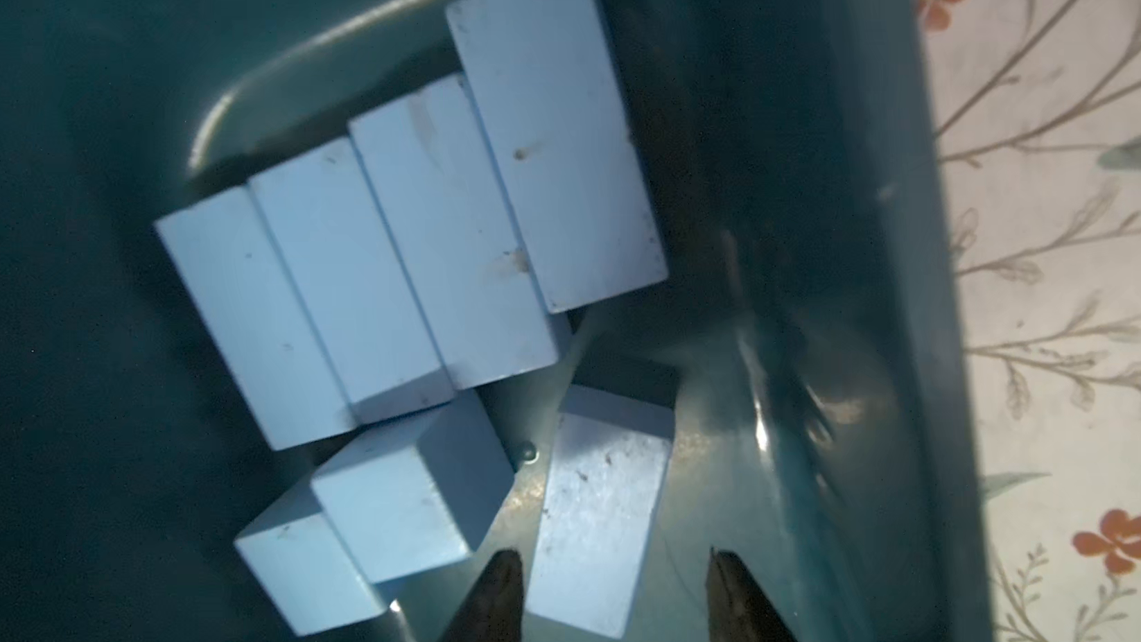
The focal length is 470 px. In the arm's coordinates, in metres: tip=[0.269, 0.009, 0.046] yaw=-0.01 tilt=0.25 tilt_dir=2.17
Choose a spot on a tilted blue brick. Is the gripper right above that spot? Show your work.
Tilted blue brick: pixel (604, 484)
Going straight down, the gripper lands at: (629, 519)
Offset right in the picture ≈ -0.007 m
Offset up in the picture ≈ 0.009 m
Picture right, in the arm's axes = (cos(yaw), sin(yaw)) = (cos(-0.01), sin(-0.01)) = (1.000, -0.010)
Picture up, in the arm's axes = (-sin(yaw), cos(yaw)) = (0.010, 1.000)
Move = offset right · picture right + offset up · picture up = -0.007 · (1.000, -0.010) + 0.009 · (0.010, 1.000) = (-0.007, 0.009) m
Target = tip + move = (0.269, 0.009) + (-0.007, 0.009) = (0.262, 0.018) m
Length of the move = √((-0.007)² + 0.009²) = 0.011 m
Lined up (within 0.02 m)? 0.011 < 0.02, so yes
